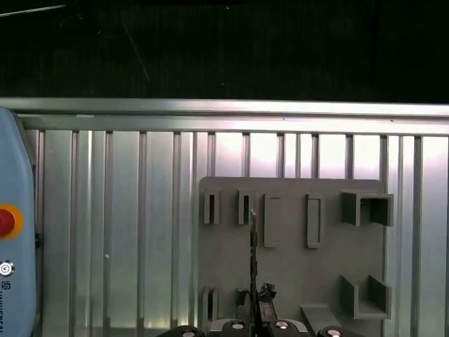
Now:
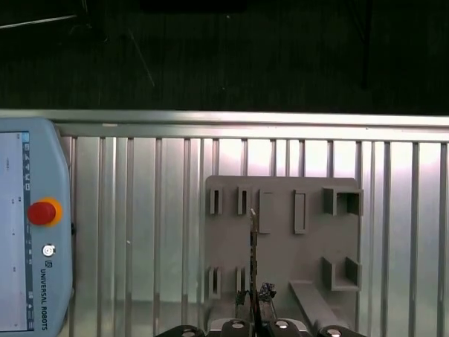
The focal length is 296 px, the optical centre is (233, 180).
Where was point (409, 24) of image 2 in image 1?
[421, 16]
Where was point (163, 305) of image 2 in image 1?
[149, 332]
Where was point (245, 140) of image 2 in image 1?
[247, 134]
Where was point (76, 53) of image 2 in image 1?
[67, 47]
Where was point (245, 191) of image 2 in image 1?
[247, 196]
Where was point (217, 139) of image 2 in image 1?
[213, 133]
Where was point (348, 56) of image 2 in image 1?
[355, 49]
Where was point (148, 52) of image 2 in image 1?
[143, 45]
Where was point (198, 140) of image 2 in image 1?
[191, 134]
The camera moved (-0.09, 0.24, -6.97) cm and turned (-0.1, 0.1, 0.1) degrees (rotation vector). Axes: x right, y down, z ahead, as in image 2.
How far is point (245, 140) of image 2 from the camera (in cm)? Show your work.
Same point in image 1: (247, 134)
Lens distortion: small
Corrected for the turn = (247, 134) rotated by (0.1, -0.1, -0.1) degrees = (246, 133)
Disparity in y = 133 − 140 = -7 px, too small to triangulate
Depth by eye ≈ 40.8 cm
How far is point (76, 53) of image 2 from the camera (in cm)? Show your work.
Same point in image 1: (67, 47)
Lens distortion: small
Corrected for the turn = (67, 47) rotated by (0.1, -0.1, -0.1) degrees = (66, 47)
Disparity in x = 66 − 76 = -10 px
Pixels from centre = 66 − 233 = -167 px
Depth = (focal length × move right − pixels from centre × move ahead) / disparity = (296 × (-0.09) − (-167) × (-6.97)) / (-10) = (-26.64 − 1163.99) / (-10) = -1190.63 / (-10) = 119.1 cm
